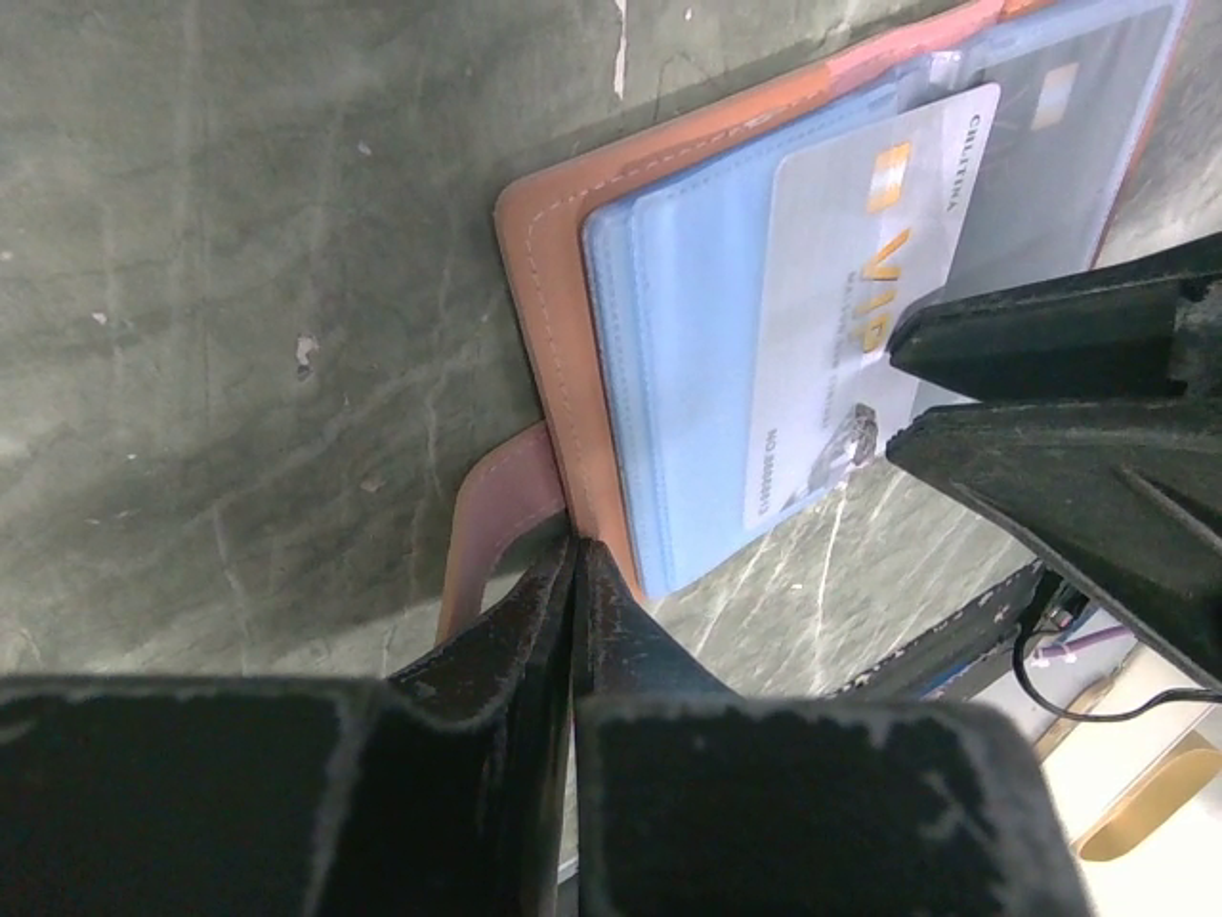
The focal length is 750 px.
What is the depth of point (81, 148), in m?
0.074
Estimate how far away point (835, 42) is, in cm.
11.8
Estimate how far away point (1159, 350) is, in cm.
14.2
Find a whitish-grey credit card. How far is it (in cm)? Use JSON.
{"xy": [871, 201], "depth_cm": 13.3}
